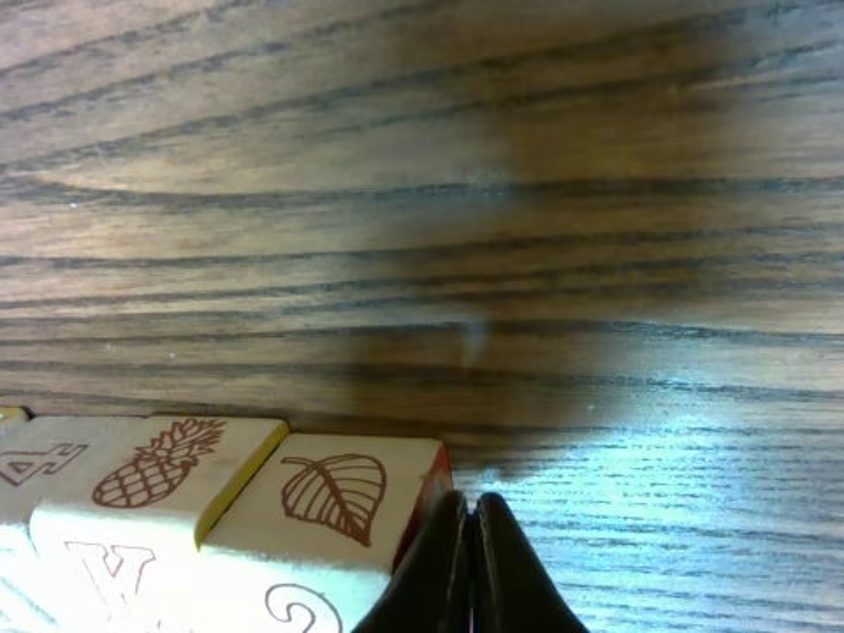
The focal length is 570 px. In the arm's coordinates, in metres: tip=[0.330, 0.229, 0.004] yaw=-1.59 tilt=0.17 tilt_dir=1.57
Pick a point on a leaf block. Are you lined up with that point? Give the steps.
Leaf block: pixel (336, 502)
Spot straight below the gripper: (477, 478)
Error right in the image ~ -0.019 m
Error up in the image ~ 0.008 m (measured parallel to the ground, though from here the point appears below the landing spot)
Image right, in the arm's axes = (cos(yaw), sin(yaw)) = (cos(-1.59), sin(-1.59)) = (-0.019, -1.000)
Image up, in the arm's axes = (-sin(yaw), cos(yaw)) = (1.000, -0.019)
Move = error right * image right + error up * image up = -0.019 * (-0.019, -1.000) + 0.008 * (1.000, -0.019) = (0.008, 0.019) m
Goal = tip + move = (0.330, 0.229) + (0.008, 0.019) = (0.338, 0.248) m
Length of the move = sqrt(0.008**2 + 0.019**2) = 0.021 m
Lined up (within 0.02 m)? 0.021 >= 0.02, so no
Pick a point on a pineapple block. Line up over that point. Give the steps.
Pineapple block: pixel (148, 466)
Spot straight below the gripper: (477, 478)
Error right in the image ~ -0.054 m
Error up in the image ~ 0.008 m
Image right, in the arm's axes = (cos(yaw), sin(yaw)) = (cos(-1.59), sin(-1.59)) = (-0.019, -1.000)
Image up, in the arm's axes = (-sin(yaw), cos(yaw)) = (1.000, -0.019)
Move = error right * image right + error up * image up = -0.054 * (-0.019, -1.000) + 0.008 * (1.000, -0.019) = (0.009, 0.054) m
Goal = tip + move = (0.330, 0.229) + (0.009, 0.054) = (0.339, 0.283) m
Length of the move = sqrt(0.009**2 + 0.054**2) = 0.055 m
Lined up before the move (within 0.02 m)? 0.055 >= 0.02, so no
